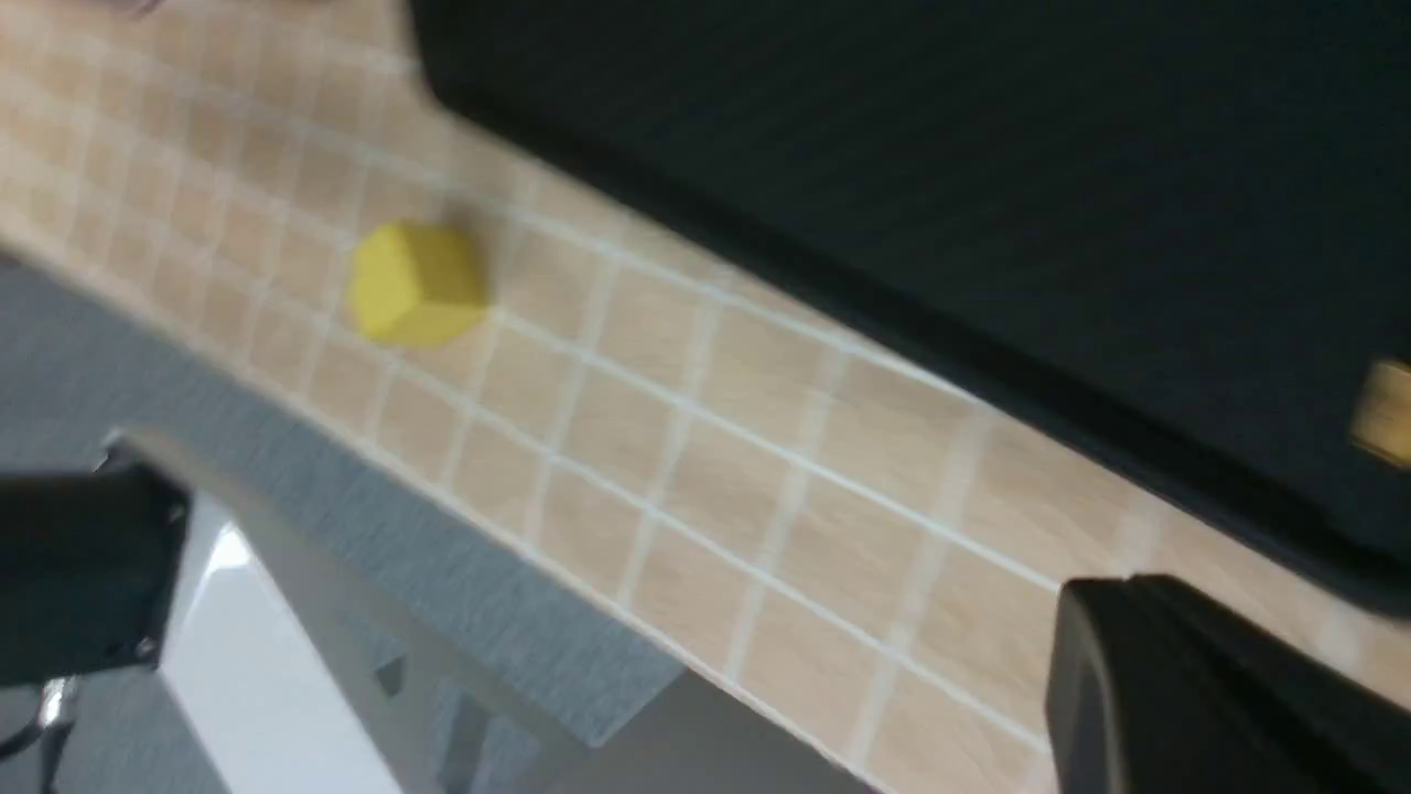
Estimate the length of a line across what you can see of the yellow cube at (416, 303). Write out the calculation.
Real span ≈ 4.8 cm
Edges: (413, 348), (423, 221)
Apparent span = √((423 − 413)² + (348 − 221)²) = 127 px
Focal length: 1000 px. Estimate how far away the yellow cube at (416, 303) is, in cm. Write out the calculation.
Depth = focal length × real span ÷ apparent span = 1000 × 4.8 ÷ 127 = 37.8 cm
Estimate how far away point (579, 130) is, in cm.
35.1
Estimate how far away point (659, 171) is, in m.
0.33
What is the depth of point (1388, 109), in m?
0.23
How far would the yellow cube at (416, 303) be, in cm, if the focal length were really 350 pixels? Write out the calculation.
Depth = focal length × real span ÷ apparent span = 350 × 4.8 ÷ 127 = 13.2 cm
